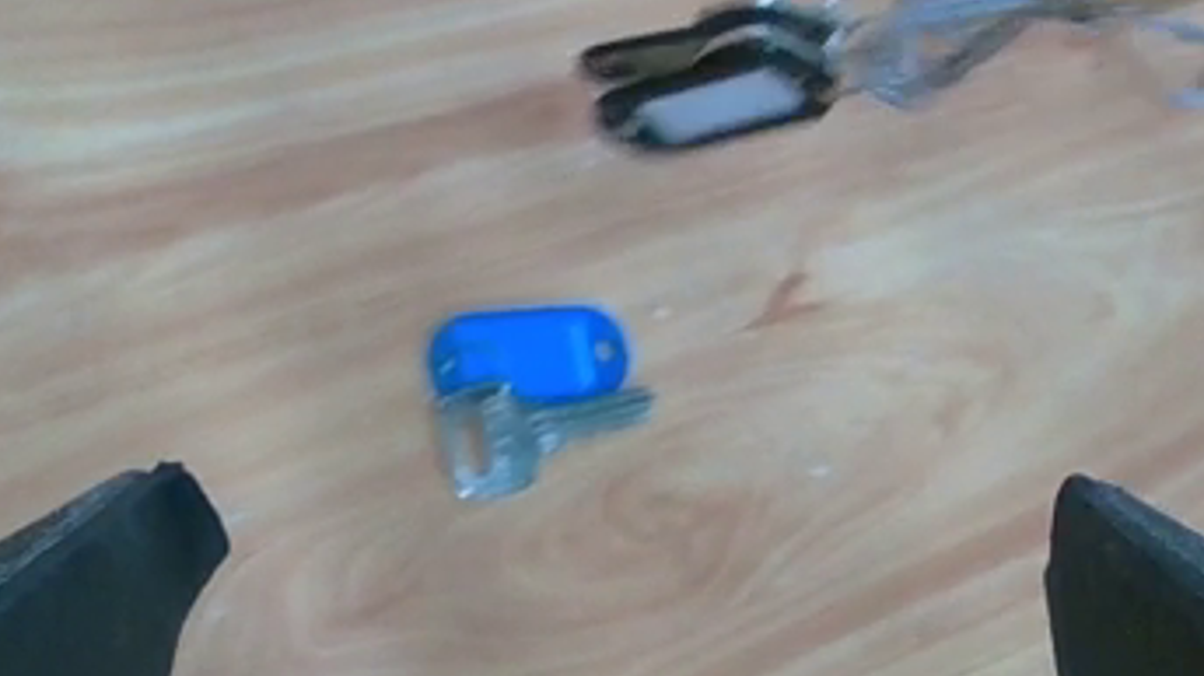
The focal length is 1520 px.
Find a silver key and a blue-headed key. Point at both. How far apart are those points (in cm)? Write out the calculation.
Silver key: pixel (498, 432), depth ≈ 32.5 cm
Blue-headed key: pixel (547, 348), depth ≈ 33.5 cm
Gap across the image ≈ 2.0 cm
Depth gap = 33.5 - 32.5 = 1.0 cm
Total distance = sqrt(gap across the image^2 + depth gap^2) = sqrt(2.0^2 + 1.0^2) = 2.2 cm
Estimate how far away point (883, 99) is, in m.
0.419
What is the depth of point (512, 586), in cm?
31.9
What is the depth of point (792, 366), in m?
0.374
